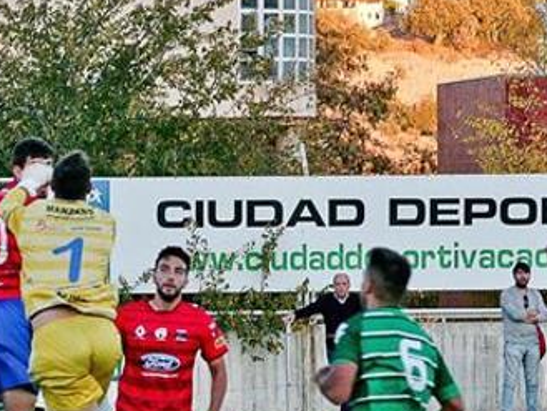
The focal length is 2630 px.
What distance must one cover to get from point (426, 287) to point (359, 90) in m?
34.9

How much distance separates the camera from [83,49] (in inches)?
1255

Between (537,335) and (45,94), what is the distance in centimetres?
671

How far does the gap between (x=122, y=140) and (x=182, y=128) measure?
892 mm

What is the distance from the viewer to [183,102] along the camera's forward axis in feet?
105

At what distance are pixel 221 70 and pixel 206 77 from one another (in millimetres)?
358

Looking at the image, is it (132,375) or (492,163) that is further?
(492,163)

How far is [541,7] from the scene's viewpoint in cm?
5067

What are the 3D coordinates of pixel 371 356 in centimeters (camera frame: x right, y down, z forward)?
(39, 60, 1041)

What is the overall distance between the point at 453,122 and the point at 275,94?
2057cm

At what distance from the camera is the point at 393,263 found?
10519 millimetres

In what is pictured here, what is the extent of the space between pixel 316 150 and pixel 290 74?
7.68ft

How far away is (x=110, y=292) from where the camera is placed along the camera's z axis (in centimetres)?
1342

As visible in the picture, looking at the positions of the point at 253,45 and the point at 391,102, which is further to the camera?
the point at 391,102

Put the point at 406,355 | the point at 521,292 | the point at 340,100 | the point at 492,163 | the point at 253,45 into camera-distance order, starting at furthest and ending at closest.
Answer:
1. the point at 340,100
2. the point at 492,163
3. the point at 253,45
4. the point at 521,292
5. the point at 406,355

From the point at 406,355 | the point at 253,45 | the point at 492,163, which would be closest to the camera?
the point at 406,355

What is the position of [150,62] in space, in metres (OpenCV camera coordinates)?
(-1.51, -1.76, 32.27)

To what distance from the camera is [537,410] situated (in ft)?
94.9

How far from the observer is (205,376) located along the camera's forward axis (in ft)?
95.1

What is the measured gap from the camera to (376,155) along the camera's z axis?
6521 cm

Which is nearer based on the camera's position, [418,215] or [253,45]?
[418,215]

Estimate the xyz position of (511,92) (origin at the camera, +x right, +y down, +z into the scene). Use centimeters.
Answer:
(439, -209, 4901)

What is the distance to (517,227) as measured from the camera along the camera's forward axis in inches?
1163
